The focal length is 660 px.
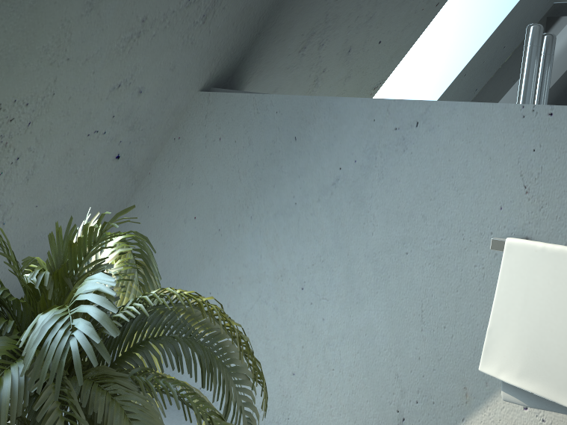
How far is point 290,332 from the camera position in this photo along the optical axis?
2.32m

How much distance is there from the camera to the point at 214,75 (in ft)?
8.40

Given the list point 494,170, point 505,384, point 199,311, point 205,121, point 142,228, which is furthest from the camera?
point 142,228

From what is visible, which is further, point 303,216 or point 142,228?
point 142,228

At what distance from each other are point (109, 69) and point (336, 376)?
1.27 m

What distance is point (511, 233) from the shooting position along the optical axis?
1848mm

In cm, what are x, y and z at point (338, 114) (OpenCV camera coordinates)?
(18, -32, 219)

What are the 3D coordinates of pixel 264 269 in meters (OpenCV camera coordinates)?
(-0.07, 0.21, 2.39)

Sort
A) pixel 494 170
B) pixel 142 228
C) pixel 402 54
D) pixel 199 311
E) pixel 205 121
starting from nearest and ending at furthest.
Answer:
pixel 199 311 → pixel 494 170 → pixel 402 54 → pixel 205 121 → pixel 142 228

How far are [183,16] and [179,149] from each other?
576 millimetres

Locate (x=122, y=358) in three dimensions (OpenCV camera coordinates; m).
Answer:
(-0.36, 0.33, 1.51)

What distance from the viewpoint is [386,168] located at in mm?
2083

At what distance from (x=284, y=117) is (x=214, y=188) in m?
0.42

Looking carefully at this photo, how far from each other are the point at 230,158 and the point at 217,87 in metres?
0.33

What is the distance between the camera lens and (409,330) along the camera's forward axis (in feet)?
6.71

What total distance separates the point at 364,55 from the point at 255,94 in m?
0.42

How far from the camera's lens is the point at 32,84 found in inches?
81.9

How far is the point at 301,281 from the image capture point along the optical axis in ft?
7.52

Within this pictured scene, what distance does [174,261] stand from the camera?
2.67m

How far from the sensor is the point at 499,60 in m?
1.98

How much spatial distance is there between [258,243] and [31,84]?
92cm

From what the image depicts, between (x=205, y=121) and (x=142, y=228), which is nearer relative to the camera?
(x=205, y=121)

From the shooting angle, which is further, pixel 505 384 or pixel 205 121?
pixel 205 121
